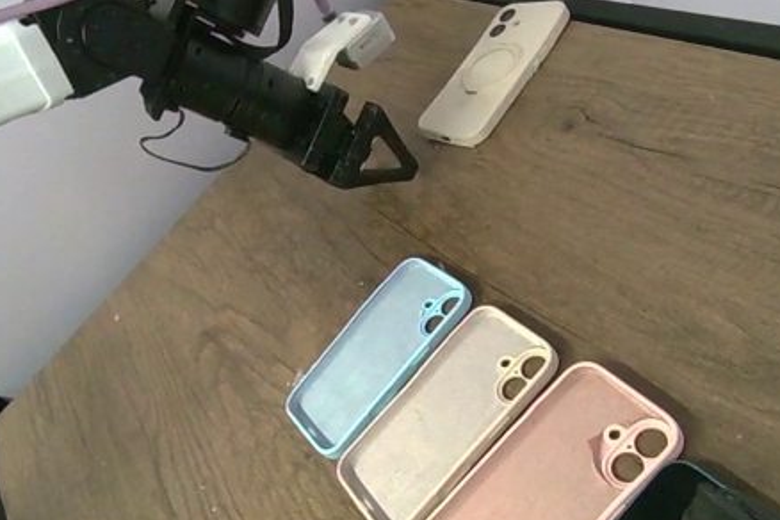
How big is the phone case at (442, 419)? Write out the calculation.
Real span ≈ 15.3 cm
Opposite edges: (362, 510), (525, 328)
Span in pixels = √((525 − 362)² + (510 − 328)²) = 244 px
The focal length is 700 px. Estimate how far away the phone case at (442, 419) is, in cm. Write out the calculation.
Distance = focal length × real span / span in pixels = 700 × 15.3 / 244 = 43.9 cm
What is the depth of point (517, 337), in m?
0.437
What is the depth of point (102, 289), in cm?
88.0
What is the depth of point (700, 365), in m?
0.363
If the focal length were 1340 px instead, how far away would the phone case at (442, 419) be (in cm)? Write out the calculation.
Distance = focal length × real span / span in pixels = 1340 × 15.3 / 244 = 84.0 cm
